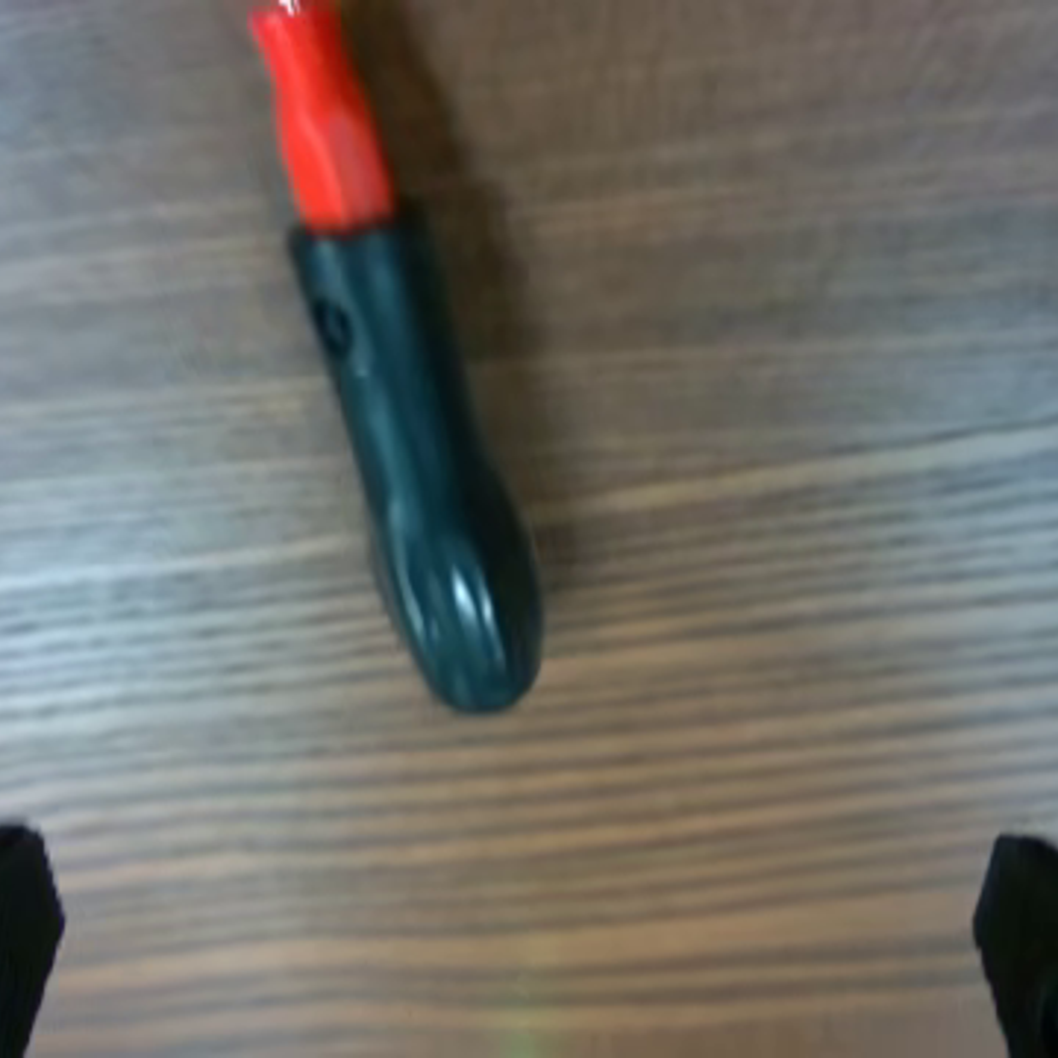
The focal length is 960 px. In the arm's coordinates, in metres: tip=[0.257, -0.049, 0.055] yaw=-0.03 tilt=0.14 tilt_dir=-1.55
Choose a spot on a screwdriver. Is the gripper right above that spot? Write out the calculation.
Screwdriver: at (454, 553)
Going straight down, the gripper lands at: (519, 606)
Gap right in the image ≈ -0.008 m
Gap up in the image ≈ 0.009 m
Image right, in the arm's axes = (cos(yaw), sin(yaw)) = (cos(-0.03), sin(-0.03)) = (1.000, -0.030)
Image up, in the arm's axes = (-sin(yaw), cos(yaw)) = (0.030, 1.000)
Move = gap right · image right + gap up · image up = -0.008 · (1.000, -0.030) + 0.009 · (0.030, 1.000) = (-0.008, 0.009) m
New position = tip + move = (0.257, -0.049) + (-0.008, 0.009) = (0.249, -0.040) m
Length of the move = √((-0.008)² + 0.009²) = 0.012 m
Lined up (within 0.02 m)? 0.012 < 0.02, so yes
